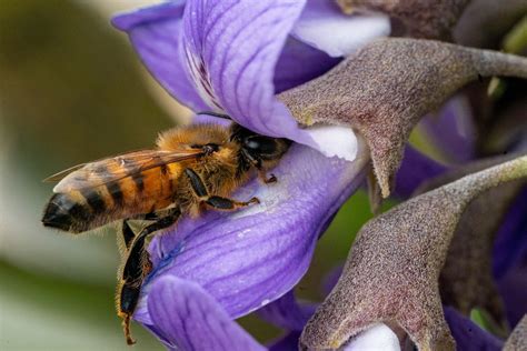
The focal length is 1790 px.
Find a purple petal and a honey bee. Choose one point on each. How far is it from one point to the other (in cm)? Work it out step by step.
Purple petal: at (259, 233), depth: about 9.0 cm
Honey bee: at (160, 192), depth: about 9.0 cm
Difference across the image: about 0.5 cm
Depth difference = 9.0 - 9.0 = 0.0 cm
Straight-line distance = sqrt(difference across the image^2 + depth difference^2) = sqrt(0.5^2 + 0.0^2) = 0.5 cm
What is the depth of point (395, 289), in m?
0.088
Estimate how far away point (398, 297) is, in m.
0.088
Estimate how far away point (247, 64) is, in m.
0.085
